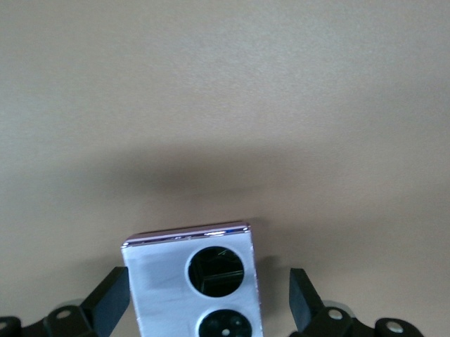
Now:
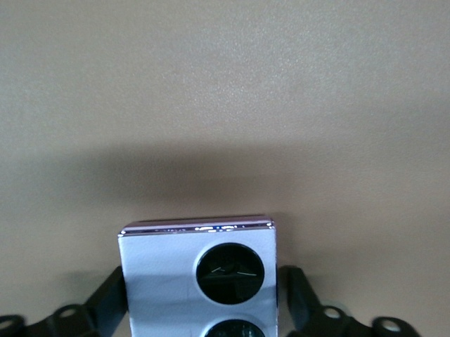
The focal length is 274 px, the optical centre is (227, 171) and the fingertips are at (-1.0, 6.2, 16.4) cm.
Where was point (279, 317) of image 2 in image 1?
[261, 305]
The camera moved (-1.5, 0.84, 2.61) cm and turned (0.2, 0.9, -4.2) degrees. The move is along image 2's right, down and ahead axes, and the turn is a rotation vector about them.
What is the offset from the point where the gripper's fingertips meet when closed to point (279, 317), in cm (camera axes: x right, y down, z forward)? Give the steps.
In image 1: (261, 305)
Lens distortion: small
With the camera's turn undone = (261, 305) rotated by (-0.2, -0.9, 4.2) degrees = (247, 308)
Shift in x = 247 - 279 = -32 px
Pixels from centre = 247 - 227 = 20 px
Depth = (focal length * move right - pixels from centre * move ahead) / shift = (274 * (-1.5) - 20 * 2.61) / (-32) = (-411 - 52.2) / (-32) = -463.2 / (-32) = 14.5 cm
Right of the camera = (x - centre x) * depth / focal length = (279 - 227) * 14.5 / 274 = 2.8 cm
Down from the camera = (y - centre y) * depth / focal length = (317 - 171) * 14.5 / 274 = 7.7 cm
From the fingertips = (right, down, depth) - fingertips = (2.8, 7.7, 14.5) - (-1.0, 6.2, 16.4) = (3.8, 1.5, -1.9) cm
Would closing now pinch that exact spot? maybe
